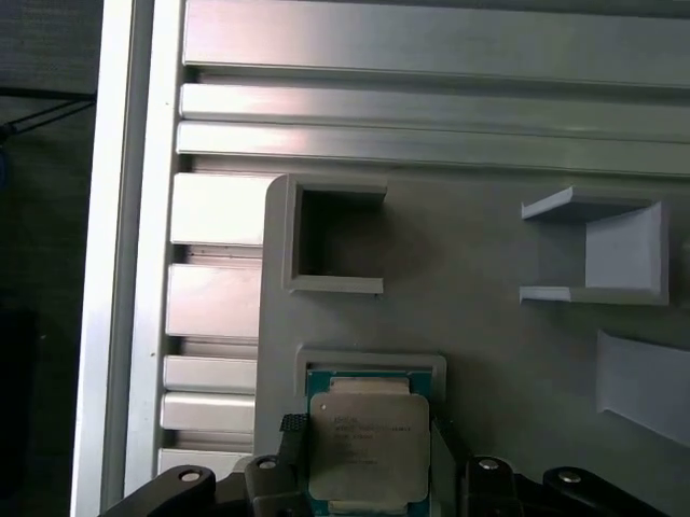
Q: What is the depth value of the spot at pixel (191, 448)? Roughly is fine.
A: 7 inches
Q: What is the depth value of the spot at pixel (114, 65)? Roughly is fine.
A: 7 inches
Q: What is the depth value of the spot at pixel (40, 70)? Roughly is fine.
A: 42 inches
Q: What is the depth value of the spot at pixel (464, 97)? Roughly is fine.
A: 7 inches
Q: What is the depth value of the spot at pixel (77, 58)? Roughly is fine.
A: 42 inches
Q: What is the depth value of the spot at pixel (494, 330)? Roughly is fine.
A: 7 inches
